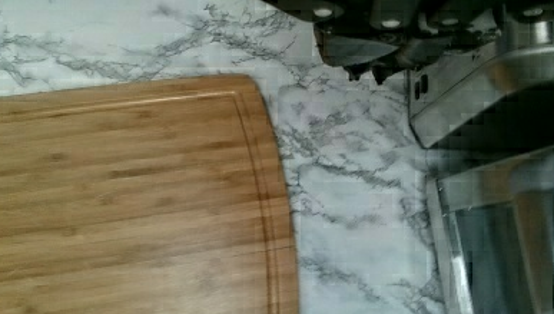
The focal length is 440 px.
(1) Is point 49,162 nearer the camera than point 553,66 is?
A: Yes
B: No
Solution: B
(2) What's the depth to point 23,82?
A: 423 mm
B: 218 mm
Solution: A
(3) What is the distance between the camera and point 6,75?
A: 913 mm
B: 197 mm
C: 424 mm
Solution: C
(4) Where along the depth axis is point 309,231, counting from the camera?
A: 410 mm
B: 265 mm
C: 636 mm
Solution: A
(5) What's the camera's distance to point 464,162?
A: 640 mm
B: 433 mm
Solution: B
(6) Can you estimate how far point 464,162 is from point 309,231?
A: 349 mm
B: 169 mm
C: 82 mm
D: 40 mm
Solution: B
(7) Based on this photo, what's the distance between point 49,162 and point 553,66?
A: 392 mm
B: 676 mm
Solution: A
